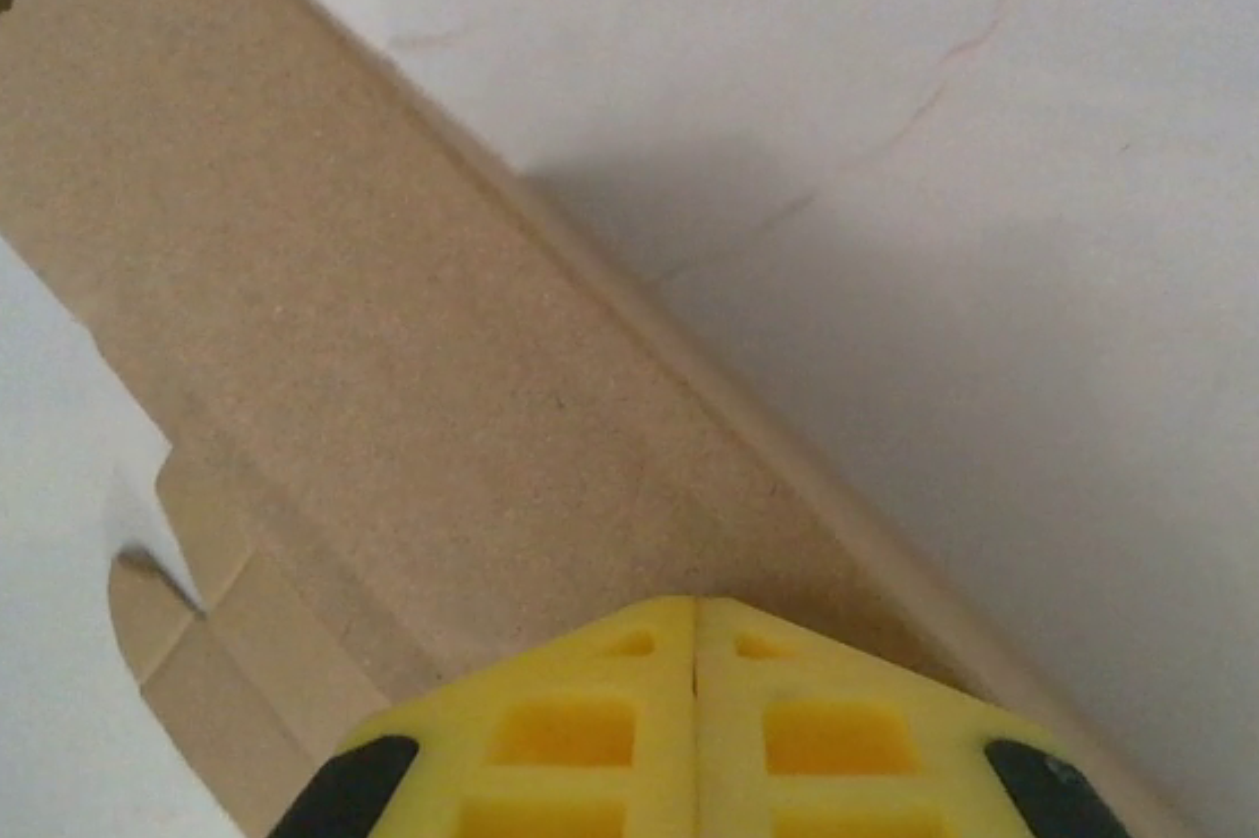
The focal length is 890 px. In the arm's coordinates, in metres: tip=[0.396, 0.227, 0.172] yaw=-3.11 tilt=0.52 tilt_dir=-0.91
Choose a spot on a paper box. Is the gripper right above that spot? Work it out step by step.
Paper box: at (352, 300)
Where the gripper would land: (877, 417)
Error right in the image ≈ -0.046 m
Error up in the image ≈ 0.035 m
Image right, in the arm's axes = (cos(yaw), sin(yaw)) = (cos(-3.11), sin(-3.11)) = (-1.000, -0.032)
Image up, in the arm's axes = (-sin(yaw), cos(yaw)) = (0.032, -1.000)
Move = error right × image right + error up × image up = -0.046 × (-1.000, -0.032) + 0.035 × (0.032, -1.000) = (0.047, -0.034) m
New position = tip + move = (0.396, 0.227) + (0.047, -0.034) = (0.443, 0.193) m
Distance to move = √(0.047² + (-0.034)²) = 0.058 m
Lined up (within 0.02 m)? 0.058 ≥ 0.02, so no
